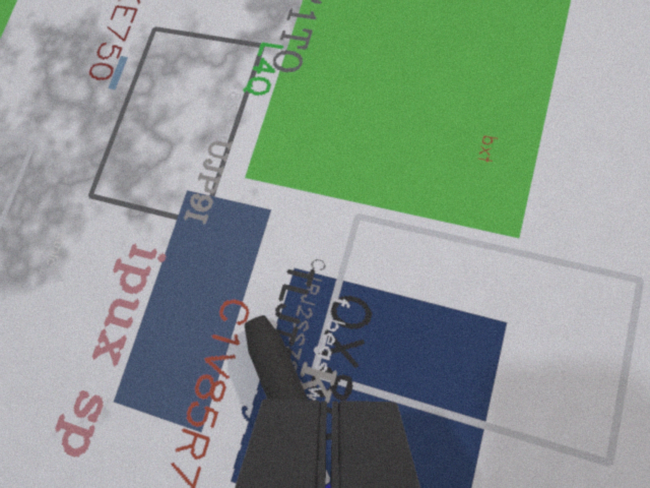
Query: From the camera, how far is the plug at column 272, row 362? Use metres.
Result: 0.130 m.
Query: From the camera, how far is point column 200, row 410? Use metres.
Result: 0.139 m.
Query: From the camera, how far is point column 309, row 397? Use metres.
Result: 0.135 m.
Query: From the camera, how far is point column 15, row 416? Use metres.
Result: 0.148 m.
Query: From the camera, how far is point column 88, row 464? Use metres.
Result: 0.141 m.
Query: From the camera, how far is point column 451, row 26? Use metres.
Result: 0.153 m.
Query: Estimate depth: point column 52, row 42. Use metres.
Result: 0.178 m.
